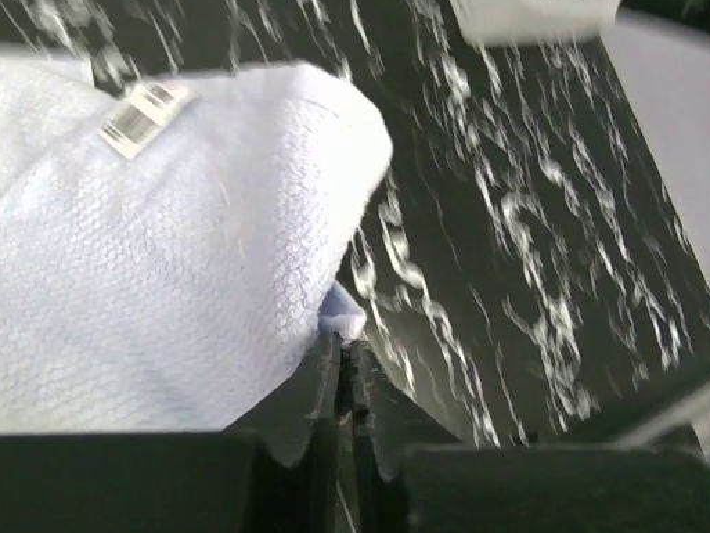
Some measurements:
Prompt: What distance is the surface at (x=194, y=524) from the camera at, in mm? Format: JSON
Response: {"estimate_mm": 30}

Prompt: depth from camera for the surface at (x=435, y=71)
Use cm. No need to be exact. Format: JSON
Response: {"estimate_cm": 53}

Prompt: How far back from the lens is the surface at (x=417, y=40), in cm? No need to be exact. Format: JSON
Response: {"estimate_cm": 53}

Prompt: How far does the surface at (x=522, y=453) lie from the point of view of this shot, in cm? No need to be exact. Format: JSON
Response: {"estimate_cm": 3}

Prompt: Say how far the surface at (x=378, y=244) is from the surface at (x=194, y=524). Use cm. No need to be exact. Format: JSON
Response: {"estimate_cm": 42}

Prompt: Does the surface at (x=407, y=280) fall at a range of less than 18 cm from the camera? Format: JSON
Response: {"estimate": false}

